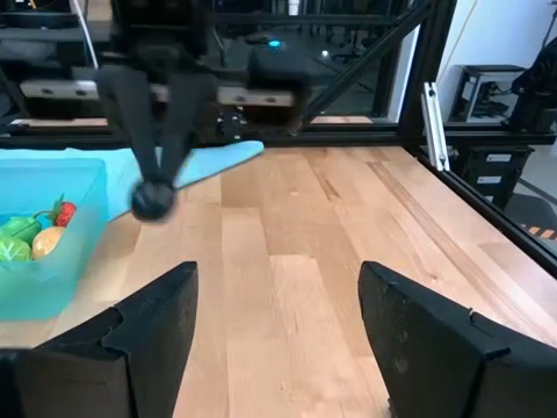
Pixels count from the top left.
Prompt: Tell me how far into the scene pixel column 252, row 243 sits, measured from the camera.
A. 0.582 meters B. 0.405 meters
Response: B

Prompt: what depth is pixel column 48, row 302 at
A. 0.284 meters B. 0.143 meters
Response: A

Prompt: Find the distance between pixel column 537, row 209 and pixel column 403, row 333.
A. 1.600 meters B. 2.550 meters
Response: B

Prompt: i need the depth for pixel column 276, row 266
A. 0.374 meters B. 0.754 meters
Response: A

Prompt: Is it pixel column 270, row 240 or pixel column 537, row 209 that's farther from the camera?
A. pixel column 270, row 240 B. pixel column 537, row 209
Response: B

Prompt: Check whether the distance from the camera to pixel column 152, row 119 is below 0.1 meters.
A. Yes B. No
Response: B

